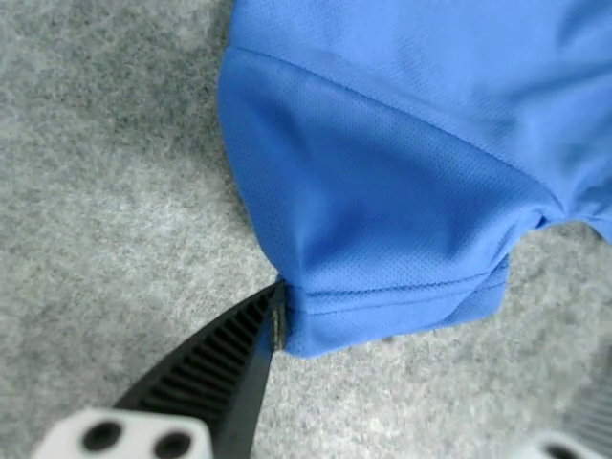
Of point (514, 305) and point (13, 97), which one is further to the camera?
point (514, 305)

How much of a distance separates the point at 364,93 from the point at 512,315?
112 mm

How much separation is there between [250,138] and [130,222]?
2.33 inches

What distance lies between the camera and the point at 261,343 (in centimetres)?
11.1

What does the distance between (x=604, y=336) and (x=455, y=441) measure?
80mm

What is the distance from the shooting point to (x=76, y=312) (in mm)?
172

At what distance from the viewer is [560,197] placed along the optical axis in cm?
16.8

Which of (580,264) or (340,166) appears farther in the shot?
(580,264)

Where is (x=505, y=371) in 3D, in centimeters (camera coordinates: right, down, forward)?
(8.6, 6.0, 18.7)

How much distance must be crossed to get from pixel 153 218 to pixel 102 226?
20mm

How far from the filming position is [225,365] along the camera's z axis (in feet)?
0.31

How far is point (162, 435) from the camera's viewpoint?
0.07m

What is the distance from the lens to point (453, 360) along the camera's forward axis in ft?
0.61

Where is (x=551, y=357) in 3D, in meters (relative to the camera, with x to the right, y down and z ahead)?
(0.107, 0.055, 0.188)

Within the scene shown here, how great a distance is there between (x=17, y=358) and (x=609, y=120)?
255 millimetres

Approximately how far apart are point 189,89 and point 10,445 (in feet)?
0.53

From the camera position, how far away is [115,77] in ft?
0.54

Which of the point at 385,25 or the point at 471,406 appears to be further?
the point at 471,406

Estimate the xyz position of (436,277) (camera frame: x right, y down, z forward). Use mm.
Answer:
(47, 17, 156)

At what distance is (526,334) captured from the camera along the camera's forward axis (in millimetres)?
186

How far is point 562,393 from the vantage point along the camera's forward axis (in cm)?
18.9
